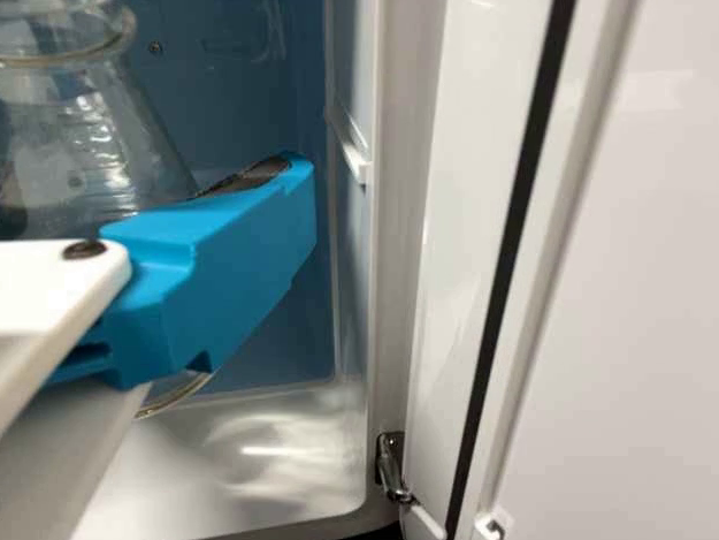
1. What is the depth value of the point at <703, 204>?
approx. 8.6 cm
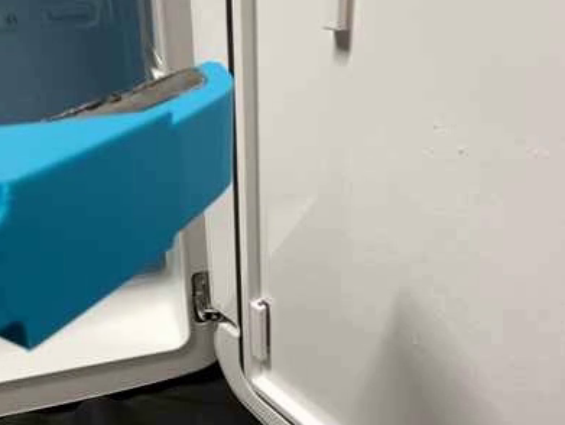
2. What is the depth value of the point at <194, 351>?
approx. 37.5 cm
